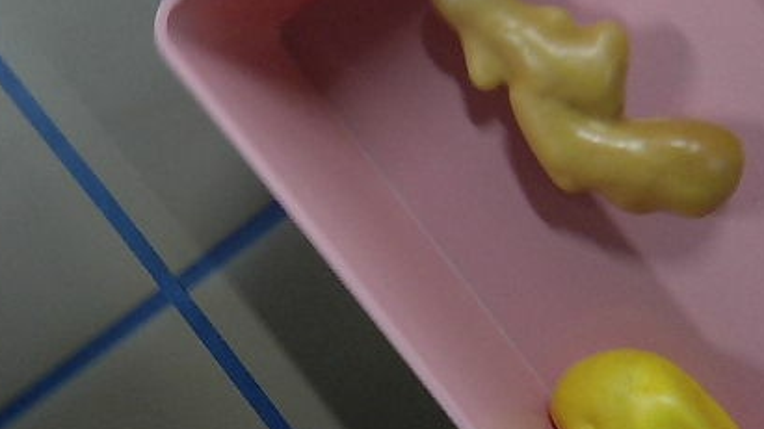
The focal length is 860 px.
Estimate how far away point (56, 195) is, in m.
0.419
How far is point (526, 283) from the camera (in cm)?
36.7
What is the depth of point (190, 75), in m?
0.281
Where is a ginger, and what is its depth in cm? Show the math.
Pixel: (586, 121)
Endpoints: (528, 142), (628, 37)
Size in pixels = √((628 − 528)² + (142 − 37)²) = 145 px
Actual size ≈ 5.2 cm
Distance = focal length × actual size / size in pixels = 860 × 5.2 / 145 = 30.8 cm
